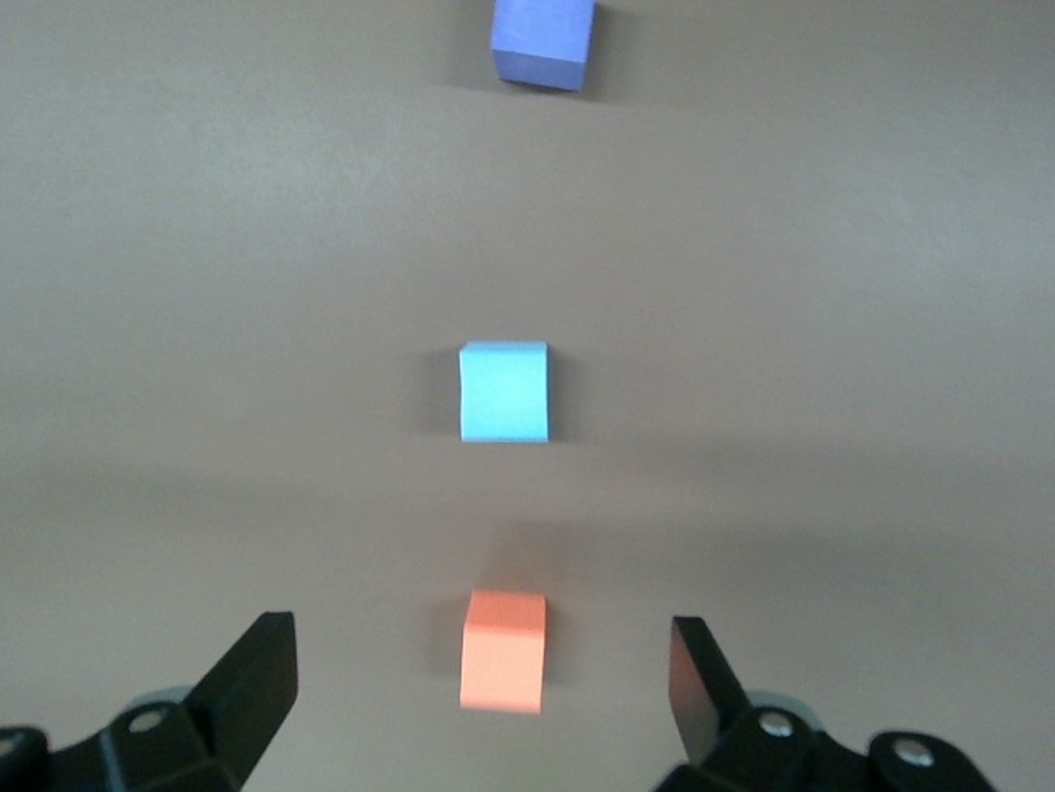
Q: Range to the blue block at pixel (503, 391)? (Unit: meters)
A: 0.436 m
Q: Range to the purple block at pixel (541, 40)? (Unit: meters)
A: 0.389 m
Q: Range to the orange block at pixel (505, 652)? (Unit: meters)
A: 0.469 m
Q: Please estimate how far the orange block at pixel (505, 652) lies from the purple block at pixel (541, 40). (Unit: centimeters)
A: 41.6 cm
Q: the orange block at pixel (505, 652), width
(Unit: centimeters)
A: 6.1 cm
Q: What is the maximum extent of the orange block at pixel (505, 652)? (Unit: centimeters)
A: 8.8 cm
